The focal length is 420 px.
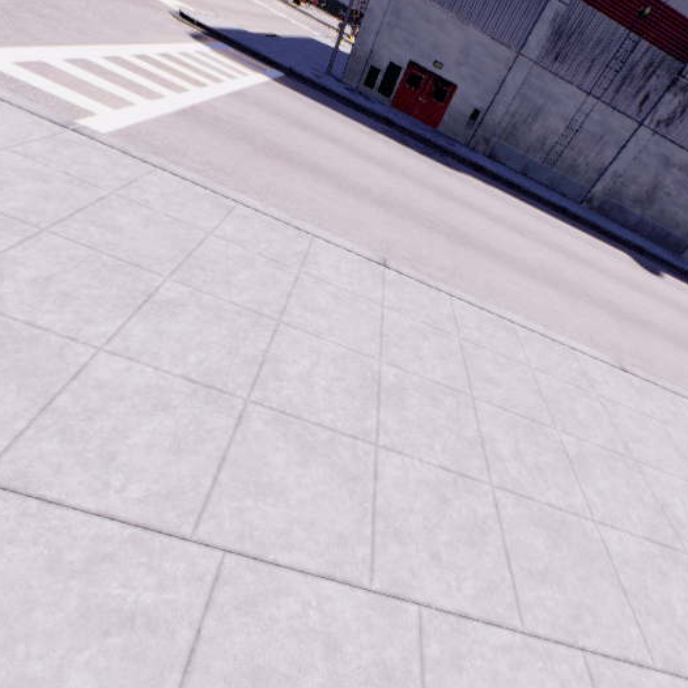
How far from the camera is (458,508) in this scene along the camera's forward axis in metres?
3.74

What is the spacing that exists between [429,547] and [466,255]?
7.85 metres

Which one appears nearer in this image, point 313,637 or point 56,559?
point 56,559

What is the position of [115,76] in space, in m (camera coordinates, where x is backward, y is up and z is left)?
(-9.38, 5.98, 5.07)

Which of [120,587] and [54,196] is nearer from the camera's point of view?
[120,587]

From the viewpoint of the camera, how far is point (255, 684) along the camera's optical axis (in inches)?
91.6

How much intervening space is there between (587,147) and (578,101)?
2594 mm

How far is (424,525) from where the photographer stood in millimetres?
3470

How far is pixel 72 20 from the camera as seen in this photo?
11327 millimetres

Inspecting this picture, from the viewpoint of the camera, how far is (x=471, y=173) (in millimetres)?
18938

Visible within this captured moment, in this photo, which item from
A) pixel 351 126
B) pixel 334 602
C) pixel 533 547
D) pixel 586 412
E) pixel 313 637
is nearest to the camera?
pixel 313 637

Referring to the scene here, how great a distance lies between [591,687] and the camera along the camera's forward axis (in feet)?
9.91

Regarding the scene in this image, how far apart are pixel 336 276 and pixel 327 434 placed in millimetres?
2859

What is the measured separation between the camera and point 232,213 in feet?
20.2

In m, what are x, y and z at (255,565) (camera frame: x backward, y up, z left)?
(-2.77, -1.43, 0.56)

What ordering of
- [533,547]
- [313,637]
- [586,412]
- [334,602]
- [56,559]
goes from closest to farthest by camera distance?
[56,559]
[313,637]
[334,602]
[533,547]
[586,412]

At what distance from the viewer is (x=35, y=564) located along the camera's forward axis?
2.36m

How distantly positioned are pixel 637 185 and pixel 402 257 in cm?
2424

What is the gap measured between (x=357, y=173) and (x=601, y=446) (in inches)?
355

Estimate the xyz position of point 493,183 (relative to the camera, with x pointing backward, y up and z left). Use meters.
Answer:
(-19.28, 7.58, -7.09)

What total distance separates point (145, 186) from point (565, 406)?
21.6 feet

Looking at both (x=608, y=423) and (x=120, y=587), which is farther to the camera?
(x=608, y=423)

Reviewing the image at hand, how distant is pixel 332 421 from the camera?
3920mm
